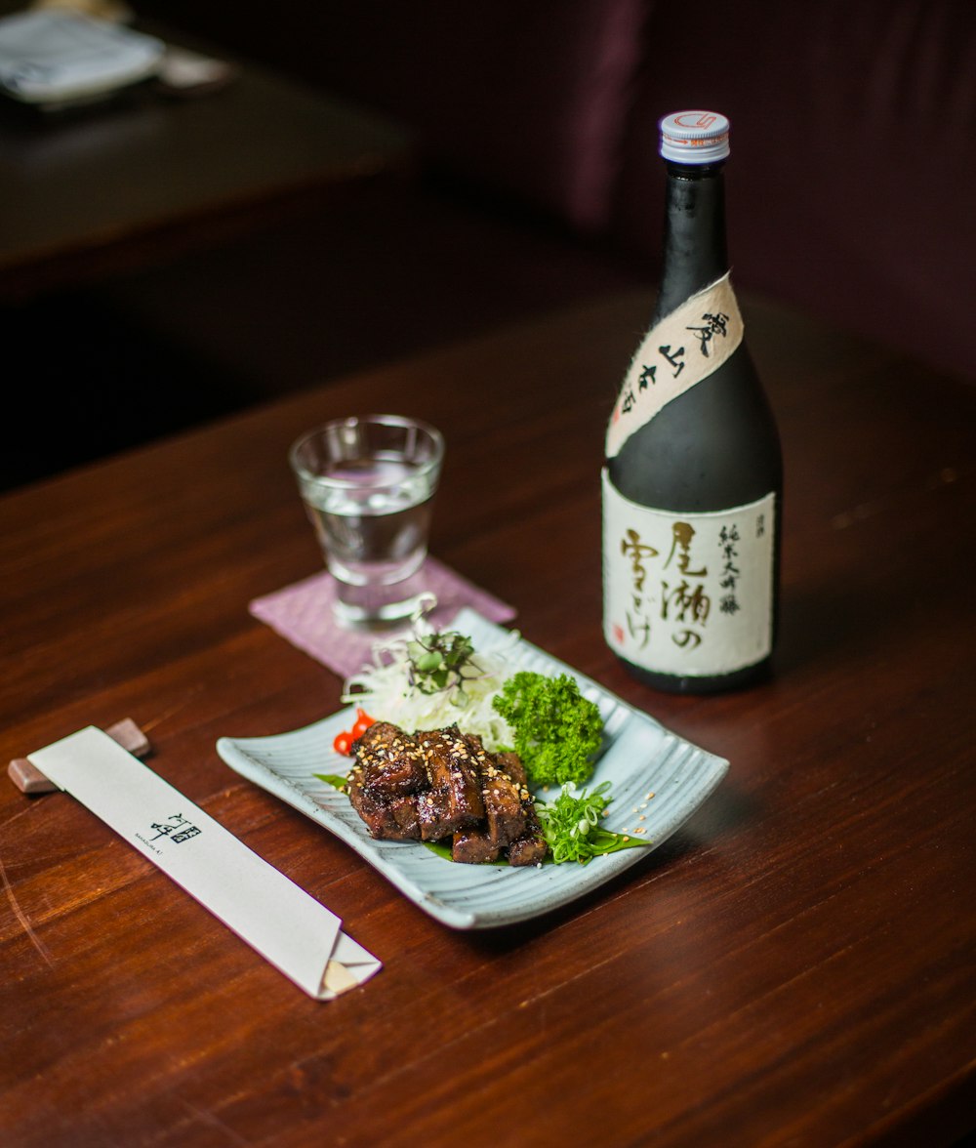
Query: Which is closer to the camera if you compare the clear glass tumbler at (371, 509) and the grilled meat at (446, 794)?
Result: the grilled meat
Query: Estimate the true distance between the spot at pixel (75, 589) and the clear glass tumbler at (371, 509). A rough figure will do.
Result: 17 cm
Query: From where this photo was taken, how far away is the white paper chopstick wrapper at (210, 865)? A rough figure will do.
Result: 91 cm
Query: Camera-to-sake bottle at (690, 456) range? A rough figure will do.
Result: 96 cm
